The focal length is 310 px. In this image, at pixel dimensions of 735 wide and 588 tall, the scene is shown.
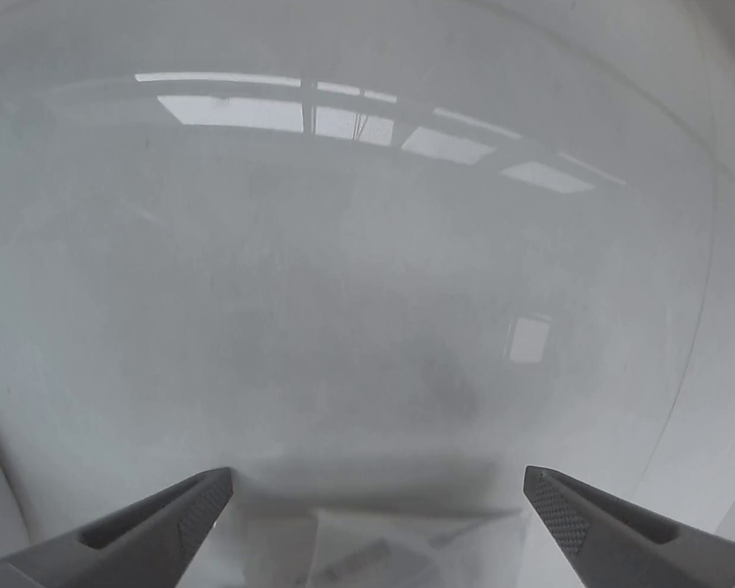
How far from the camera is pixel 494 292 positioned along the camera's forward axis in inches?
4.29

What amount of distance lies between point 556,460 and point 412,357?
0.096 metres

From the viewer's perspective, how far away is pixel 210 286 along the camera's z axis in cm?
9.2

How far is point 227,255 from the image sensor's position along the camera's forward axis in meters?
0.092

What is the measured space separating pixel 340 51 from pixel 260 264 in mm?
78

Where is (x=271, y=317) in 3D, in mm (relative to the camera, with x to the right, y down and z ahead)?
(-30, 7, 96)

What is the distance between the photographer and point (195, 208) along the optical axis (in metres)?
0.089

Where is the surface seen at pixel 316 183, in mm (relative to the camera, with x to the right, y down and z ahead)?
(-16, -35, 94)

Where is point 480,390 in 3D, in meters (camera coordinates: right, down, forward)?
(0.044, 0.037, 0.111)

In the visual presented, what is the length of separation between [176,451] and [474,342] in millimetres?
116

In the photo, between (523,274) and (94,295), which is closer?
(94,295)

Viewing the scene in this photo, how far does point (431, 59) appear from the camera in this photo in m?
0.098

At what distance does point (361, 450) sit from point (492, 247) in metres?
0.088

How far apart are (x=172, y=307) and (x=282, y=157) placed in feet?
0.194

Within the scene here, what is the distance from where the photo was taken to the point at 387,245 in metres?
0.101

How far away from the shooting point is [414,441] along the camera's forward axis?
0.351 ft

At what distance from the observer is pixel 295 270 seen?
0.314 feet

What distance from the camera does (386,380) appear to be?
0.104 m

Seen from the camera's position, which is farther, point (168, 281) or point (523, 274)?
point (523, 274)

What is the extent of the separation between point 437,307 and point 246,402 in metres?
0.073
